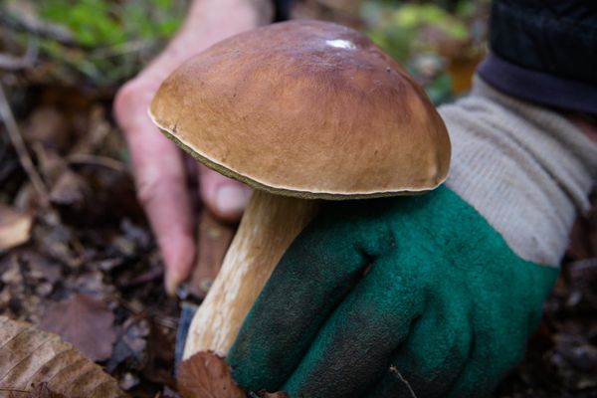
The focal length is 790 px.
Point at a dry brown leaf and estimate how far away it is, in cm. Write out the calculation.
Position in the image: (83, 324)
Opposite edges: (51, 305), (113, 342)
Size in the image = √((113 − 51)² + (342 − 305)²) = 72 px
Actual size ≈ 3.4 cm
Distance = focal length × actual size / size in the image = 790 × 3.4 / 72 = 37.3 cm
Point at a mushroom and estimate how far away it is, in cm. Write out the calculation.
Position in the image: (296, 143)
Opposite edges: (185, 355), (373, 45)
Size in the image = √((373 − 185)² + (355 − 45)²) = 363 px
Actual size ≈ 13.8 cm
Distance = focal length × actual size / size in the image = 790 × 13.8 / 363 = 30.0 cm
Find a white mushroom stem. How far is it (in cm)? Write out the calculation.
Position in the image: (247, 269)
Opposite edges: (187, 356), (289, 197)
Size in the image = √((289 − 187)² + (356 − 197)²) = 189 px
Actual size ≈ 8.3 cm
Distance = focal length × actual size / size in the image = 790 × 8.3 / 189 = 34.7 cm
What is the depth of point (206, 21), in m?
0.489
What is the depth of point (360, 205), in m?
0.324
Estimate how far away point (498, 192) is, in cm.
35.5
